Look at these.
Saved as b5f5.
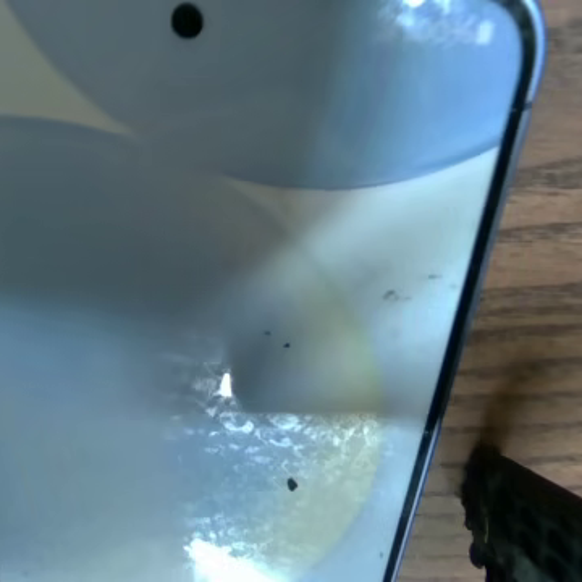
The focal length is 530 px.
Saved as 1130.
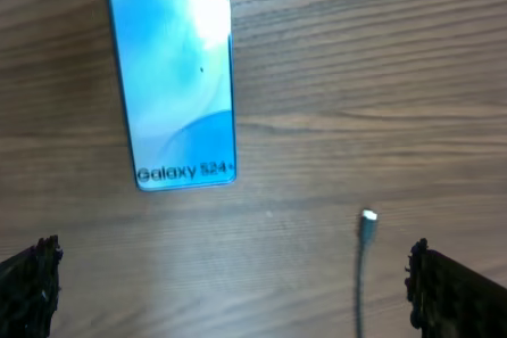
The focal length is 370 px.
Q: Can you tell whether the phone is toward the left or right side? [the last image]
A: left
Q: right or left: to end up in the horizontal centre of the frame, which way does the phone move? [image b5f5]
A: right
